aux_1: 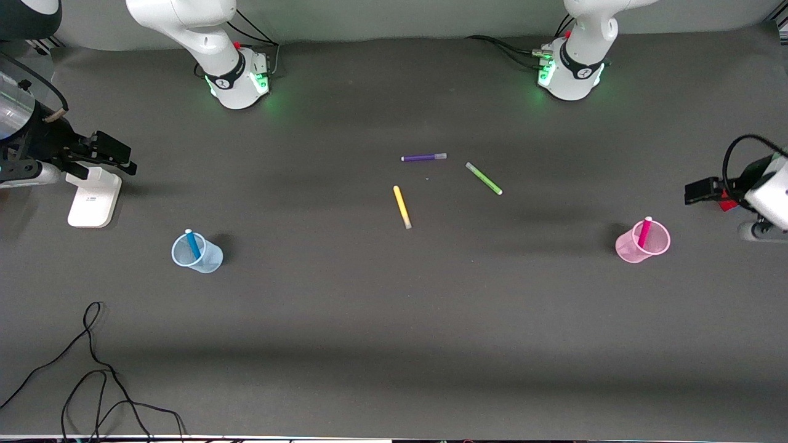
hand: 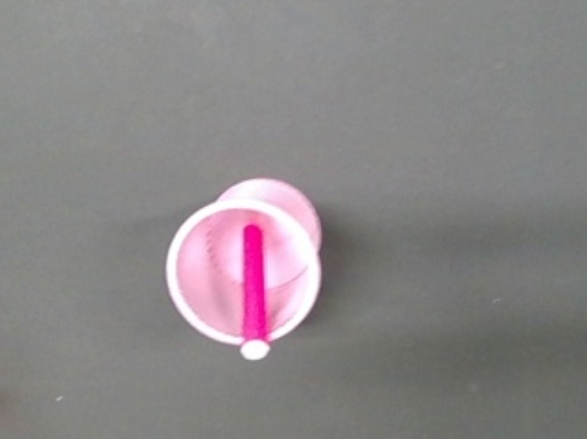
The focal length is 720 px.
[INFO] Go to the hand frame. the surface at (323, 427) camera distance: 546 mm
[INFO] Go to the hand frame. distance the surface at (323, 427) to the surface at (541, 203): 234 mm
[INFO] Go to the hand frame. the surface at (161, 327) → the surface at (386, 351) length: 171 mm
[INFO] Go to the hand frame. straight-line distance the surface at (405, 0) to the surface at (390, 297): 203 mm
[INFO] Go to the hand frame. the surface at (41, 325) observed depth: 546 mm
